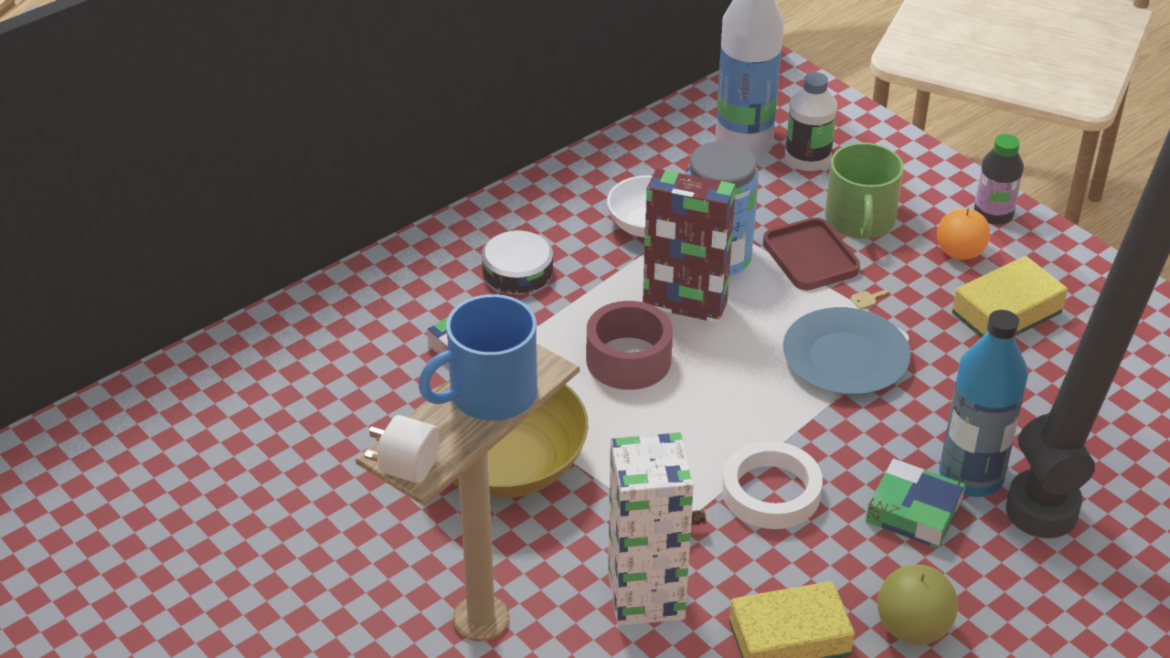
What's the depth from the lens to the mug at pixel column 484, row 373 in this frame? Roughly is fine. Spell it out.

one hundred sixty-two centimetres

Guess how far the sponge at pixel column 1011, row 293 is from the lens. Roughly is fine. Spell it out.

two hundred seventeen centimetres

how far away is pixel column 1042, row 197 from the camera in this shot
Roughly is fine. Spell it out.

three hundred eighty-one centimetres

